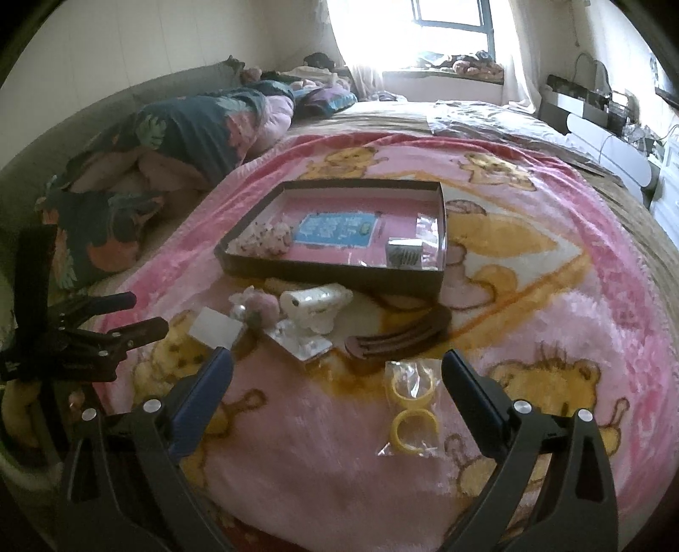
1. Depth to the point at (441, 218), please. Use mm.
344
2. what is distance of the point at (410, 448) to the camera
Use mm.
156
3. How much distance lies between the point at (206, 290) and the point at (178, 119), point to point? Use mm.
455
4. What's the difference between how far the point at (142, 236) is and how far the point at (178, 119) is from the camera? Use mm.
73
